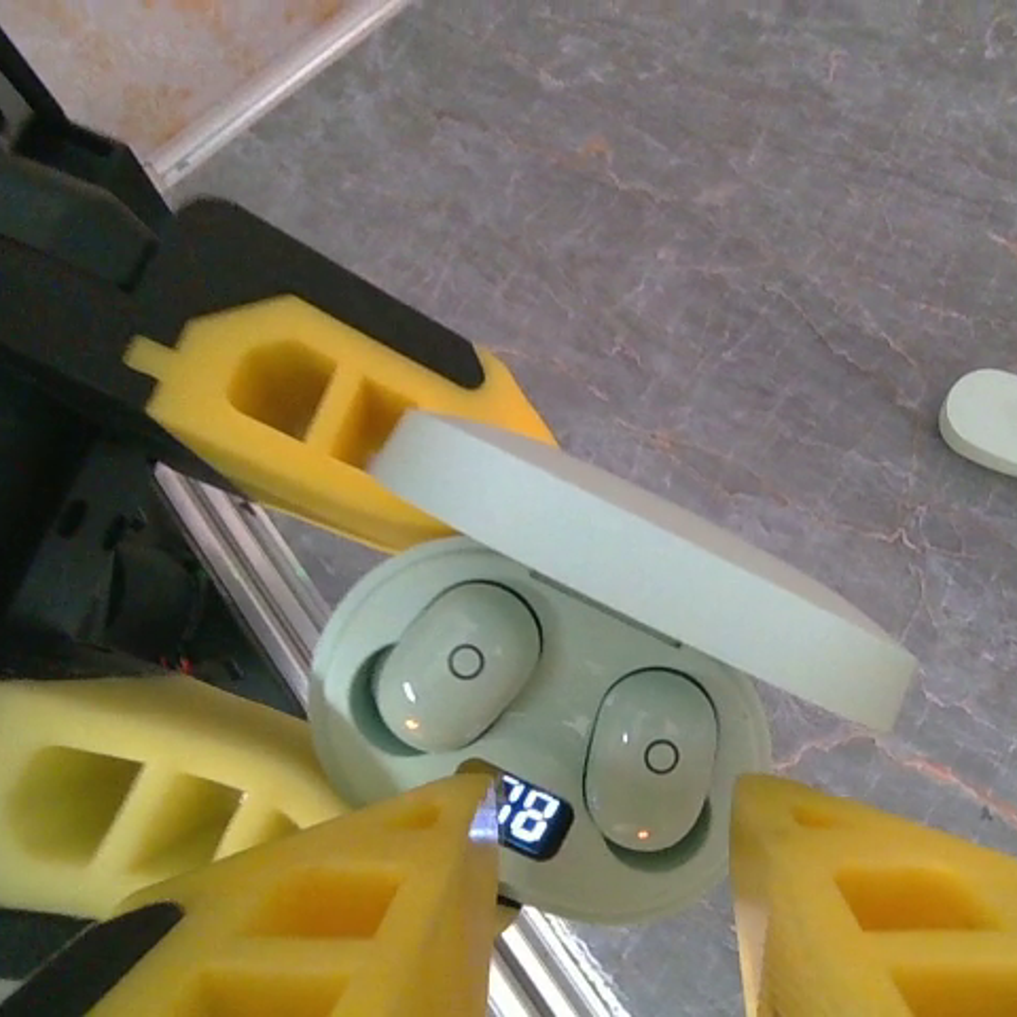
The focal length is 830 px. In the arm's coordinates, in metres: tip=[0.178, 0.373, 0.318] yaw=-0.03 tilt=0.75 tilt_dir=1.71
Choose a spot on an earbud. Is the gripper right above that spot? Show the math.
Earbud: pixel (465, 657)
Spot straight below the gripper: (624, 808)
Offset right in the image ~ -0.017 m
Offset up in the image ~ 0.017 m
Image right, in the arm's axes = (cos(yaw), sin(yaw)) = (cos(-0.03), sin(-0.03)) = (1.000, -0.030)
Image up, in the arm's axes = (-sin(yaw), cos(yaw)) = (0.030, 1.000)
Move = offset right * image right + offset up * image up = -0.017 * (1.000, -0.030) + 0.017 * (0.030, 1.000) = (-0.016, 0.018) m
Goal = tip + move = (0.178, 0.373) + (-0.016, 0.018) = (0.162, 0.391) m
Distance to move = sqrt((-0.016)**2 + 0.018**2) = 0.024 m
Lined up (within 0.02 m)? 0.024 >= 0.02, so no
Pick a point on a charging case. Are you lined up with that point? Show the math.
Charging case: pixel (634, 587)
Spot straight below the gripper: (624, 808)
Offset right in the image ~ 0.006 m
Offset up in the image ~ 0.020 m
Image right, in the arm's axes = (cos(yaw), sin(yaw)) = (cos(-0.03), sin(-0.03)) = (1.000, -0.030)
Image up, in the arm's axes = (-sin(yaw), cos(yaw)) = (0.030, 1.000)
Move = offset right * image right + offset up * image up = 0.006 * (1.000, -0.030) + 0.020 * (0.030, 1.000) = (0.007, 0.020) m
Goal = tip + move = (0.178, 0.373) + (0.007, 0.020) = (0.185, 0.393) m
Distance to move = sqrt(0.007**2 + 0.020**2) = 0.021 m
Lined up (within 0.02 m)? 0.021 >= 0.02, so no
